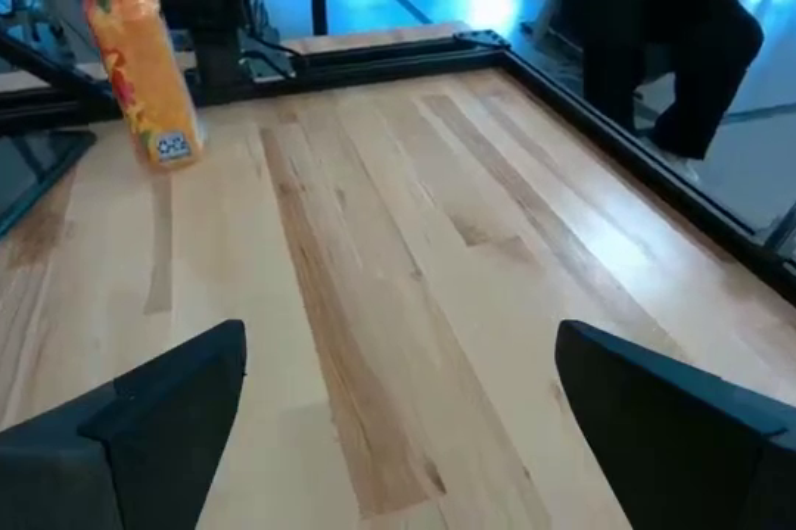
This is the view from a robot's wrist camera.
Is the orange bottle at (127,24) still farther away than 70 cm along the line the tool tip is pointing? Yes or no?
No.
How do I reposition the tool tip sideways and up or down so it's aimed at the orange bottle? (Unit: centimetres)
21 cm to the left and 10 cm up to line up with the orange bottle.
